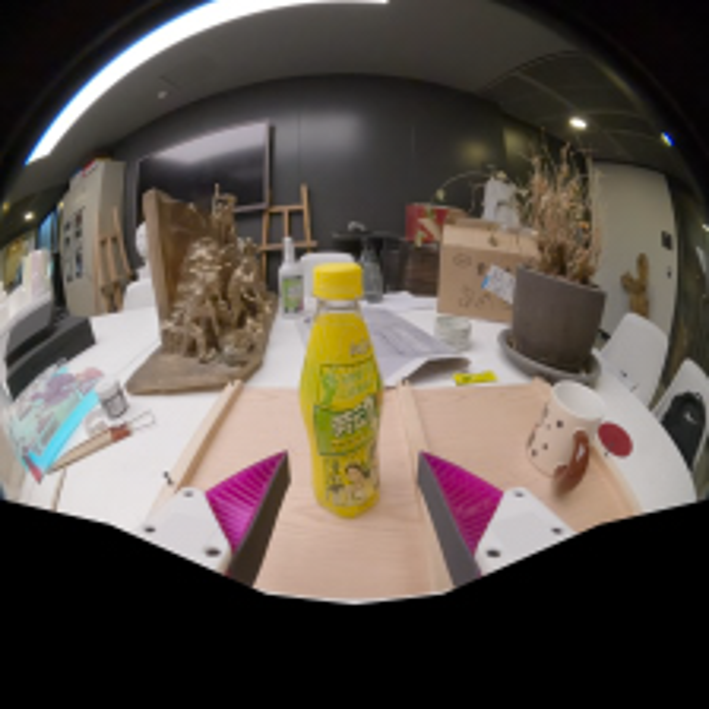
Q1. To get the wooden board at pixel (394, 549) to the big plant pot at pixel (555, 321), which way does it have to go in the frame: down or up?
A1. Up

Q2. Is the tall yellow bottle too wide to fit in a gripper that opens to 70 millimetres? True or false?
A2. False

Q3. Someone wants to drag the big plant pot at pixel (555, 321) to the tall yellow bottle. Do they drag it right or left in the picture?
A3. Left

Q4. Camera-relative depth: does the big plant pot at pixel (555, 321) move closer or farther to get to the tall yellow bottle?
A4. Closer

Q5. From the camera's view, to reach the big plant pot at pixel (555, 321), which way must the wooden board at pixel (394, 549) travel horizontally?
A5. Right

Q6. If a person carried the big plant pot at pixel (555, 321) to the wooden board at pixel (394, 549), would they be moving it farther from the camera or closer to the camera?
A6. Closer

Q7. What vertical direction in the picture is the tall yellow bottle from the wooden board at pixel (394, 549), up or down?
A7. Up

